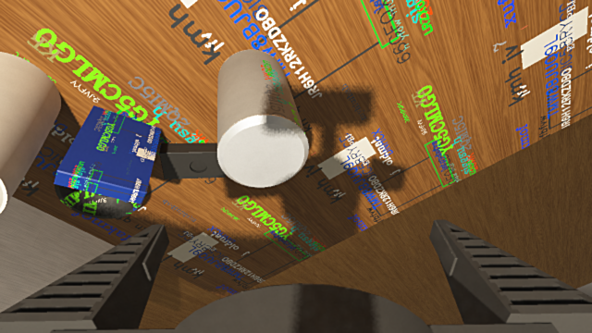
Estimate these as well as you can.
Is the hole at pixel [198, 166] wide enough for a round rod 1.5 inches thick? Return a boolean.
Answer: false
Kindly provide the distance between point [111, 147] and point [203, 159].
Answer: 3.6 inches
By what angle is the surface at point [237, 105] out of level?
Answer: 90°
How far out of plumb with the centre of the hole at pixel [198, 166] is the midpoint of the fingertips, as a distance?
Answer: 5.9 inches
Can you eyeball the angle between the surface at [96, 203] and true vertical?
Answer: 42°
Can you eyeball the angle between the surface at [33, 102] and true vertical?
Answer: 3°
